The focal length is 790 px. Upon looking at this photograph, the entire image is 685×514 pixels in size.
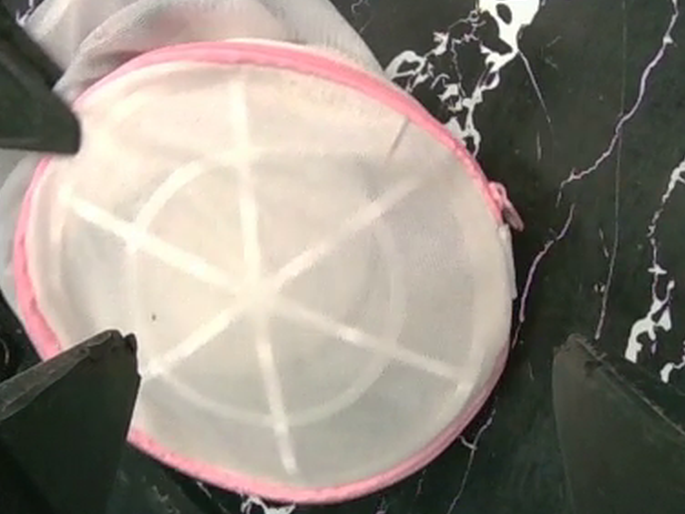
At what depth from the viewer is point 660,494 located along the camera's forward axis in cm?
9.1

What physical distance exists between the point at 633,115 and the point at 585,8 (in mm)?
45

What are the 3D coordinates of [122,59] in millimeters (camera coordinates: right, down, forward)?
(-69, -62, 251)

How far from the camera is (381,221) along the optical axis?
0.807 ft

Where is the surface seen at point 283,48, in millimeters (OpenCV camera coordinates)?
(-18, -64, 244)

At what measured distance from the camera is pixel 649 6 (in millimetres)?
259

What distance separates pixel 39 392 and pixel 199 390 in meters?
0.152

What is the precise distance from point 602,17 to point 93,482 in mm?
226

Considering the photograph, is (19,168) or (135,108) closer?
(135,108)

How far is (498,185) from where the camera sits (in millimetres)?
283

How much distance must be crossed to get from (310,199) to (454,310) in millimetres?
58

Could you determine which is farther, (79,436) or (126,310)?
(126,310)

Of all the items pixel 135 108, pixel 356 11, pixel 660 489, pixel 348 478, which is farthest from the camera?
pixel 356 11

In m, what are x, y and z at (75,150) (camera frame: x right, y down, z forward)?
(-0.085, -0.034, 0.255)

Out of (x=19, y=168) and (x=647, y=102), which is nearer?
(x=647, y=102)

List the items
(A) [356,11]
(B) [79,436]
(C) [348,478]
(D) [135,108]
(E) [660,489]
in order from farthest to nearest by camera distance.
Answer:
1. (A) [356,11]
2. (C) [348,478]
3. (D) [135,108]
4. (B) [79,436]
5. (E) [660,489]

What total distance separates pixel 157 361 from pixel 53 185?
0.220 feet

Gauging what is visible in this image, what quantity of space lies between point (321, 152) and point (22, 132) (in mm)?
96

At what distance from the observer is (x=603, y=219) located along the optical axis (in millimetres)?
260

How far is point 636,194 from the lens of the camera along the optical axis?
0.833 feet

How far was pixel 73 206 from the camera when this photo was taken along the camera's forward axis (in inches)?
10.20

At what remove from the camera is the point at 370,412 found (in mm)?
258

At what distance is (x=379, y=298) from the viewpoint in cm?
24.9
